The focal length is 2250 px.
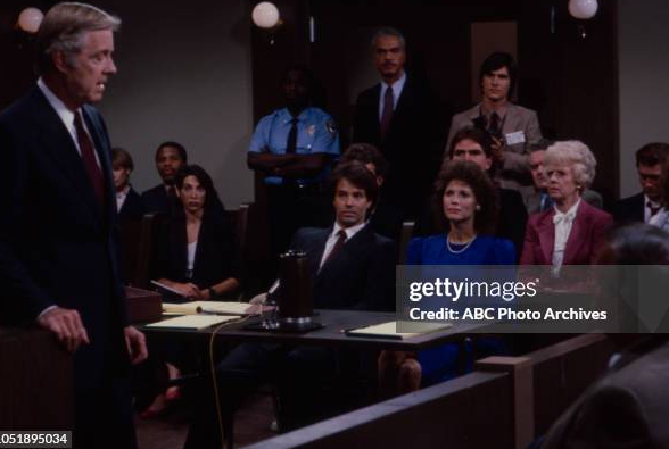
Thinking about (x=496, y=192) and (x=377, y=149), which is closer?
(x=496, y=192)

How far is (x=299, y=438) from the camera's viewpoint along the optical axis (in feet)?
10.7

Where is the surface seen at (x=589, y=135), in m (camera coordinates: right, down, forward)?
(1.51, -0.53, 13.30)

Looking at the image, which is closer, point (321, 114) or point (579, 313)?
point (579, 313)

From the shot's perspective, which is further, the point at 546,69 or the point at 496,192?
the point at 546,69

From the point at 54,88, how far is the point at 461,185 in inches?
142

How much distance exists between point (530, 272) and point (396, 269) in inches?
23.6

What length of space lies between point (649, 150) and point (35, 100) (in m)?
6.05

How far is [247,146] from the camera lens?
48.9ft

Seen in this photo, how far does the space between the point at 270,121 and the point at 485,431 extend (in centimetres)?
880

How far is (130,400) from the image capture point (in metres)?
5.32

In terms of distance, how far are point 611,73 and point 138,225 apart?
311 cm

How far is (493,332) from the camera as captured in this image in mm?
7305

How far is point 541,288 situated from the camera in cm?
865

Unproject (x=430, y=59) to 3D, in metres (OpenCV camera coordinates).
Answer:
(0.62, -1.07, 14.53)

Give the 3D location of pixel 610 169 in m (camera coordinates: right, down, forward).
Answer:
(1.62, -0.32, 13.17)

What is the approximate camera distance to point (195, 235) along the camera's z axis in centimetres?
1144

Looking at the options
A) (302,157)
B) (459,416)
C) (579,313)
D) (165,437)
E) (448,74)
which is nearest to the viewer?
(459,416)

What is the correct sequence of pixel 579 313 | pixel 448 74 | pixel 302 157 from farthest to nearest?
pixel 448 74 > pixel 302 157 > pixel 579 313

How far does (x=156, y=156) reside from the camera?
13842mm

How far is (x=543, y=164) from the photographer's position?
32.9 ft

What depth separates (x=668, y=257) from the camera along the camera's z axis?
3610 millimetres

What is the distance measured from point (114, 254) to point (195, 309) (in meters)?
3.09
